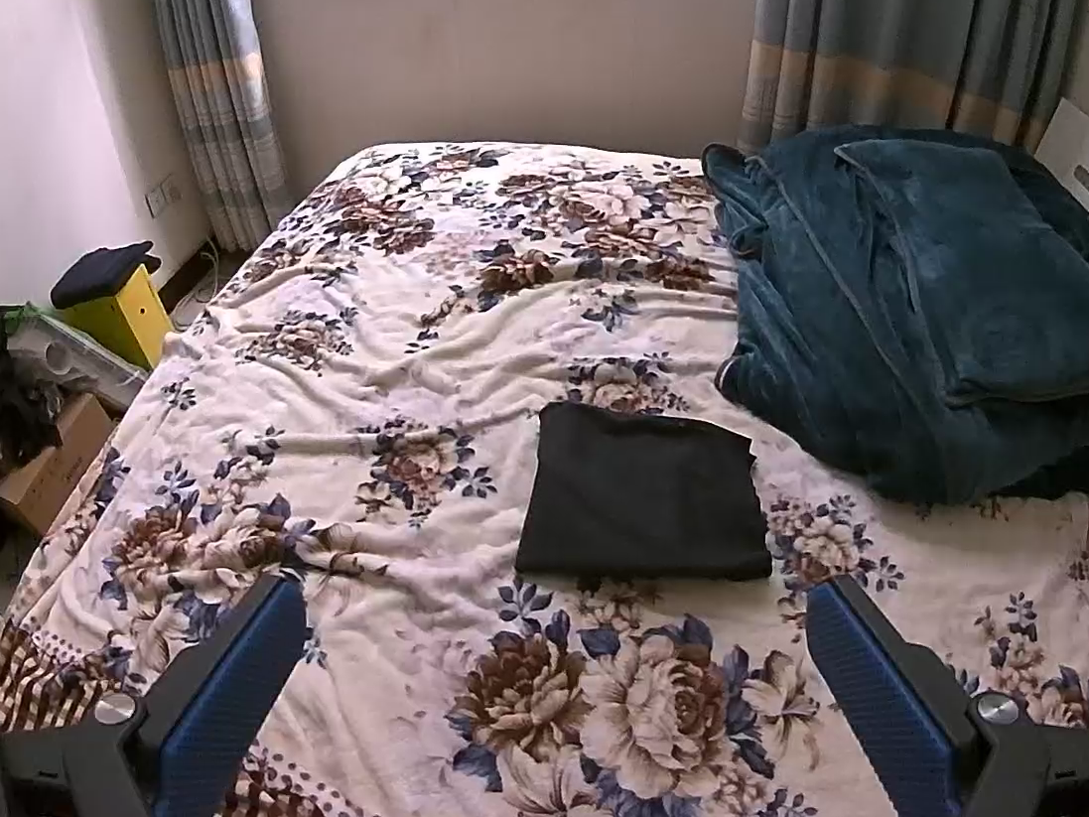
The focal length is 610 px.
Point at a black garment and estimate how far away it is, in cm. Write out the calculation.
Pixel: (633, 493)
Edges: (534, 487), (757, 500)
Span in pixels = √((757 − 534)² + (500 − 487)²) = 223 px
Real span ≈ 28.9 cm
Distance from the camera = focal length × real span / span in pixels = 610 × 28.9 / 223 = 79.1 cm
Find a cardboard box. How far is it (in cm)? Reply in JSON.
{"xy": [43, 476], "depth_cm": 109.4}
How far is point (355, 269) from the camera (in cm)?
114.5
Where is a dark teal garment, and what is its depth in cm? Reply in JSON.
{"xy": [947, 332], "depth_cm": 75.4}
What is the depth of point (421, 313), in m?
1.039
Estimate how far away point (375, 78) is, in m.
1.666
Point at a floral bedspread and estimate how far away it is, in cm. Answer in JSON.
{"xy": [539, 793], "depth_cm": 52.6}
